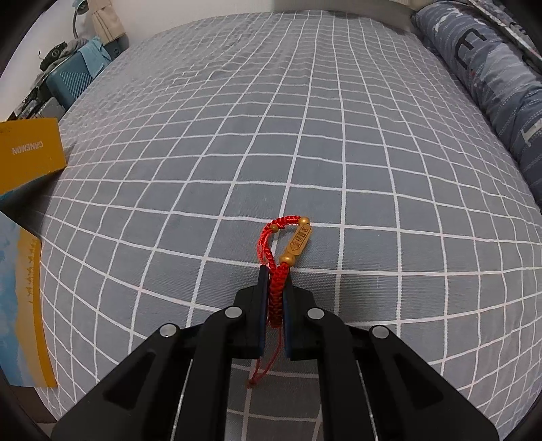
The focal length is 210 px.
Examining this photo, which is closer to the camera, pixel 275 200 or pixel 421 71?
pixel 275 200

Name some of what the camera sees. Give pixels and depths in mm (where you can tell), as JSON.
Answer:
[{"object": "red braided bracelet", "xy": [276, 268]}, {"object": "teal suitcase", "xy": [68, 85]}, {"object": "blue patterned pillow", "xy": [491, 77]}, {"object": "gold tube bead", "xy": [299, 240], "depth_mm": 140}]

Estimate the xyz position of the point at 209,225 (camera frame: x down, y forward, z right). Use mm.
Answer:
(4, 165, -54)

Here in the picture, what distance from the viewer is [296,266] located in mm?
144

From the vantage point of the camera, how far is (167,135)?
0.238 metres

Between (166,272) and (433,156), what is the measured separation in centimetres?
31.4

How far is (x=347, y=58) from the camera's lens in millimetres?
361

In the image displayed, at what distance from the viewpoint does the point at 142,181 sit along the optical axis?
0.198 m

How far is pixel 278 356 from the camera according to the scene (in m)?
0.115

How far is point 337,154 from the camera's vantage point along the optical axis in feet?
0.657

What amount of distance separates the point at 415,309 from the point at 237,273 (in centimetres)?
13.7

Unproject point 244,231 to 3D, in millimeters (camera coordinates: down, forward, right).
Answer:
(8, 160, -25)

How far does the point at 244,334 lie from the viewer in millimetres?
69

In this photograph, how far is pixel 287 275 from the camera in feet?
0.386

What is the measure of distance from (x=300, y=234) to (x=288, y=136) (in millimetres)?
127

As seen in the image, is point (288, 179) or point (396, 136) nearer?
point (288, 179)

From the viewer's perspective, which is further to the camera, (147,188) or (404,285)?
(147,188)

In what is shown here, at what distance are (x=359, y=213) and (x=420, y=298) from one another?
8.7cm
